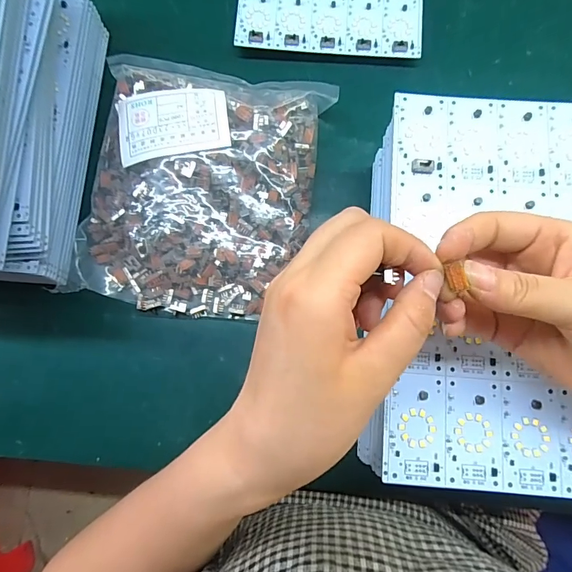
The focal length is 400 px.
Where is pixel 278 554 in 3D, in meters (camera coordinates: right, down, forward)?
(-0.004, 0.131, 0.193)

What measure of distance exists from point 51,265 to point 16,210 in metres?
0.053

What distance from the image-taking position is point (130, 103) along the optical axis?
1.021 ft

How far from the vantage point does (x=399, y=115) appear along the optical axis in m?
0.259

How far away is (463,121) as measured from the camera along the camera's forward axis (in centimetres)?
25.9

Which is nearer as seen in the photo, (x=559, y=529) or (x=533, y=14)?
(x=533, y=14)

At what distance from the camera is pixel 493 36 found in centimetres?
36.2

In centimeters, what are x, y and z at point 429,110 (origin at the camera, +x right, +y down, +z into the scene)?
(9.4, -11.4, 25.8)

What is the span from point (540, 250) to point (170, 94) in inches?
11.00

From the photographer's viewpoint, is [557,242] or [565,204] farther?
[565,204]

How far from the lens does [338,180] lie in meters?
0.342

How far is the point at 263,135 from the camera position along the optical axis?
1.014 ft

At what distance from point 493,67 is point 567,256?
264mm

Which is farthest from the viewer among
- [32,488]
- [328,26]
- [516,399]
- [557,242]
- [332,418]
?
[32,488]

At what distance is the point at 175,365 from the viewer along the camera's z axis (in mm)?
320

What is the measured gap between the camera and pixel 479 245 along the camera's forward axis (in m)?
0.180

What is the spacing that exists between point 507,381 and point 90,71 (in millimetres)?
402

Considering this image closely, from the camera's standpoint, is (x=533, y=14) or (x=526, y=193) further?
(x=533, y=14)

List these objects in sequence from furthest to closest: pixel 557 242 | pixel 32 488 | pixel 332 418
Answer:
1. pixel 32 488
2. pixel 557 242
3. pixel 332 418

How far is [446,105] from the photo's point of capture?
26.1cm

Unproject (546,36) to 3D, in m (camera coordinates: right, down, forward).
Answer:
(0.235, -0.226, 0.358)

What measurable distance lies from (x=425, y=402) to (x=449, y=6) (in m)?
0.360

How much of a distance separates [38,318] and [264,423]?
0.847ft
